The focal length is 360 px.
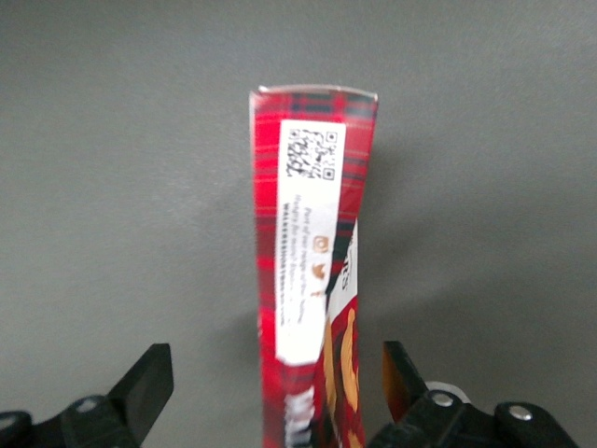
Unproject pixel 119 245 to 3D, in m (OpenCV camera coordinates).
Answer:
(-0.112, 0.010, 0.223)

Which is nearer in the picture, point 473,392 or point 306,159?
point 306,159

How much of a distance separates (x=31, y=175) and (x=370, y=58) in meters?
0.218

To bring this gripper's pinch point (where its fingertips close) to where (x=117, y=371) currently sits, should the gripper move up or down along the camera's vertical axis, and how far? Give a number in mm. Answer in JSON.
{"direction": "down", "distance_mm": 39}

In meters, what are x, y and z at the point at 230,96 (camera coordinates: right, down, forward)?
(-0.041, -0.077, 0.211)

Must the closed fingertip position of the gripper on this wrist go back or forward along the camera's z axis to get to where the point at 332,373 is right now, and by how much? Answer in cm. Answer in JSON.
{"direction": "back", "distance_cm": 2.4}

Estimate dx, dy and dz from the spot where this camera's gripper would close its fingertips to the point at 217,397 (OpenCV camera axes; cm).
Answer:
(-4.0, 5.3, 6.3)

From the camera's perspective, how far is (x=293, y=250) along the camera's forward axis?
10.4 centimetres

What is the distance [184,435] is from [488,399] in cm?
18.9

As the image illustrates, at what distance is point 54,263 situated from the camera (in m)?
0.228

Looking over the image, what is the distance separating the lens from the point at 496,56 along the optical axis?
0.198 m

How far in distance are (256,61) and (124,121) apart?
8.8cm

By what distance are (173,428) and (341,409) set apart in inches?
5.41

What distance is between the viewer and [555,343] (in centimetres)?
20.8

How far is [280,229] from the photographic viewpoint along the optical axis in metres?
0.103

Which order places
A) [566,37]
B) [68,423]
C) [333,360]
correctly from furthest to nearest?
[566,37], [333,360], [68,423]

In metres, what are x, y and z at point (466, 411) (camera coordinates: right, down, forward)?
(0.046, 0.051, 0.101)

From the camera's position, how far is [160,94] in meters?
0.214

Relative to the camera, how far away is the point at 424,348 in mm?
214

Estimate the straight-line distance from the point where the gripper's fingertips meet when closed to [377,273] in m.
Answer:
0.079

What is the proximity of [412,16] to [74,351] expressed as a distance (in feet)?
0.947

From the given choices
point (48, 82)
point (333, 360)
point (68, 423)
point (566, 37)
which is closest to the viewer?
point (68, 423)

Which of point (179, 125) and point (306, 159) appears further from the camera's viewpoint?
point (179, 125)

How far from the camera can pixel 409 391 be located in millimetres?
112

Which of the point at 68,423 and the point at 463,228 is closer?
the point at 68,423

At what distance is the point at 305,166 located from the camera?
0.330 ft

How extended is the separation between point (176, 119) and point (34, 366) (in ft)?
0.607
